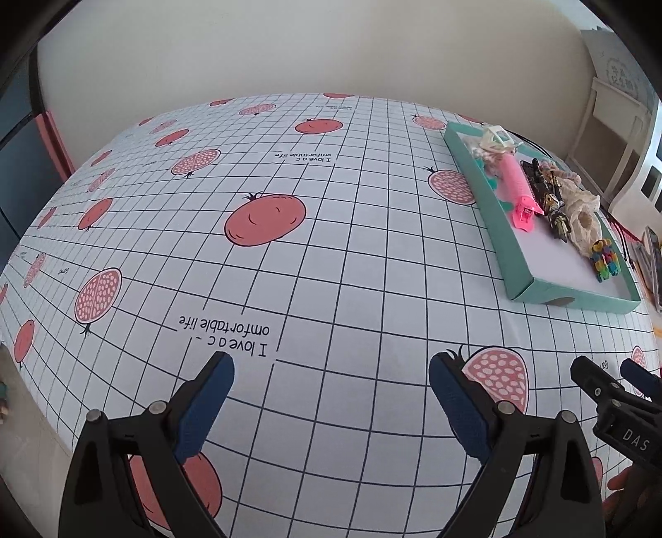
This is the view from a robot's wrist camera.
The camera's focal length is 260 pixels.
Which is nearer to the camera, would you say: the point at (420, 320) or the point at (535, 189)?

The point at (420, 320) is closer to the camera.

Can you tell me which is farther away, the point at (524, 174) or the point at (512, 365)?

I think the point at (524, 174).

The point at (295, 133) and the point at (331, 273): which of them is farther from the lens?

The point at (295, 133) is the more distant one.

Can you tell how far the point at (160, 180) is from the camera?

About 26.1 centimetres from the camera.

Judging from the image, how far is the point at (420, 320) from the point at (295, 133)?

About 30.0 centimetres, straight-line.

